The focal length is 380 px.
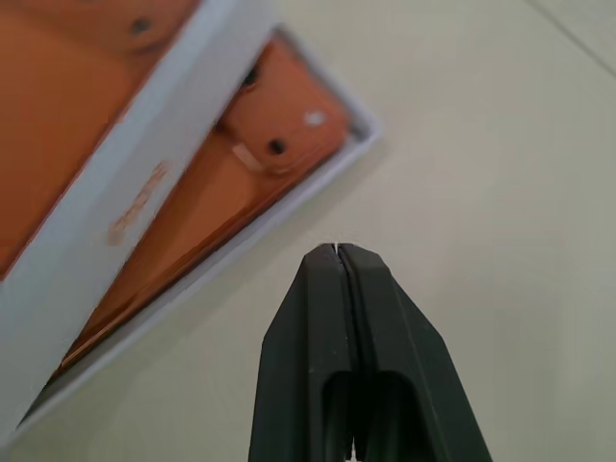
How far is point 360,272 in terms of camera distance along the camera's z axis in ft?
0.245

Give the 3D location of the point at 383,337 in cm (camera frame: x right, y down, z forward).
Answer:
(1.3, 1.7, 6.2)

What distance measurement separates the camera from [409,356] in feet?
0.195

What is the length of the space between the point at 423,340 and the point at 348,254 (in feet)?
0.084

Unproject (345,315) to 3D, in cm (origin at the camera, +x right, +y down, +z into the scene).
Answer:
(0.8, 1.5, 6.9)

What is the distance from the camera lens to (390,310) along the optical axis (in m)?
0.067

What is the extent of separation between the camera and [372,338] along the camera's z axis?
0.061 metres

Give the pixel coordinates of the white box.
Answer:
(358, 132)

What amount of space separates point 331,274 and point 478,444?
3.6cm

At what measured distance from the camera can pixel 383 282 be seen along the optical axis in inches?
2.88

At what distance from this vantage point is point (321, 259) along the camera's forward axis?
81 mm

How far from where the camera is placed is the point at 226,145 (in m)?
0.151

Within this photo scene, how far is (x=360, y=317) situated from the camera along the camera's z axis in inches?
2.64
